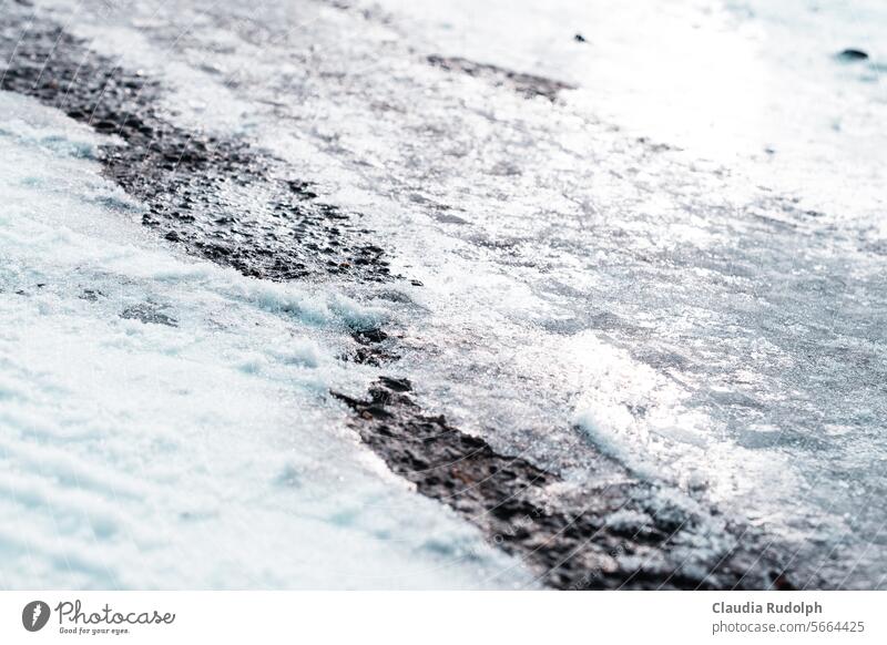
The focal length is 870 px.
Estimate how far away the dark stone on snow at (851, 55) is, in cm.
655.9
